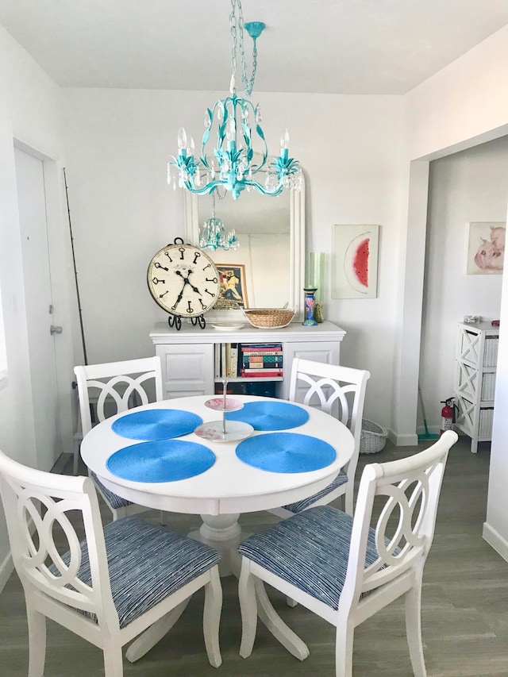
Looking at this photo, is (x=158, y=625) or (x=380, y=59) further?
(x=380, y=59)

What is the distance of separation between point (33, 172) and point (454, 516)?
10.3 ft

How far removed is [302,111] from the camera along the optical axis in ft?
11.9

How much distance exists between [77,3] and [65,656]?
2.62 meters

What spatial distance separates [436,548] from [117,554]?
1.65 meters

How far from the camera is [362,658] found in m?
1.91

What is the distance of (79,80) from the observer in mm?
3305

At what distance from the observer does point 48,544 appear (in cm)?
147

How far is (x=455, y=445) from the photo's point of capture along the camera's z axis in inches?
152

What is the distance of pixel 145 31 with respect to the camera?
8.31ft

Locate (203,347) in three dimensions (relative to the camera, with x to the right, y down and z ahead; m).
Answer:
(-0.33, 0.06, 3.40)

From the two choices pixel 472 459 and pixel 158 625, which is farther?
pixel 472 459

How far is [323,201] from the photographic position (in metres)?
3.74

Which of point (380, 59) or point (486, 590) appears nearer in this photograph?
point (486, 590)

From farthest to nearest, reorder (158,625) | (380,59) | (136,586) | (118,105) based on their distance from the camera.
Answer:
(118,105), (380,59), (158,625), (136,586)

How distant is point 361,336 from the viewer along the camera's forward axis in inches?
155

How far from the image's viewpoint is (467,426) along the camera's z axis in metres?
3.89

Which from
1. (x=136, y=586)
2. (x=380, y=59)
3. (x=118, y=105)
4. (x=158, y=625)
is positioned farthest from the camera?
(x=118, y=105)

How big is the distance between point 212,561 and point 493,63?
2.59 m

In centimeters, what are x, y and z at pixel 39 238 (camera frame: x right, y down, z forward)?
(-133, -62, 325)

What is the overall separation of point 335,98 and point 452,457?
263 cm

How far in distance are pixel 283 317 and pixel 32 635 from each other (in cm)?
231

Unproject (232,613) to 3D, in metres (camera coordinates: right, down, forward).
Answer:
(-0.09, 1.12, 2.14)
